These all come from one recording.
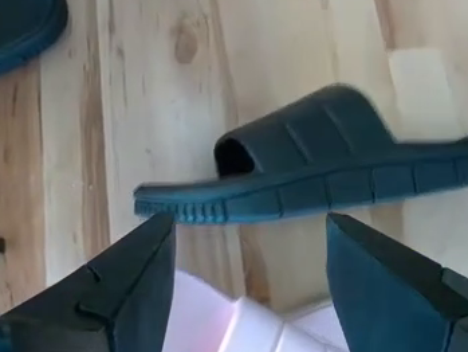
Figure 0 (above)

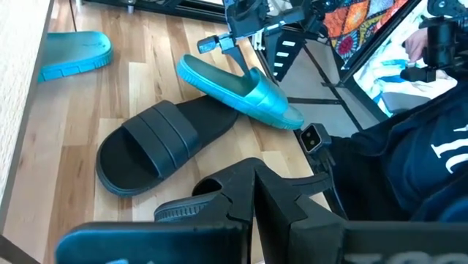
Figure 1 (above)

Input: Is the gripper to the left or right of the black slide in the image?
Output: right
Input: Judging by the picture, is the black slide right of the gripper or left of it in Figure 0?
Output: right
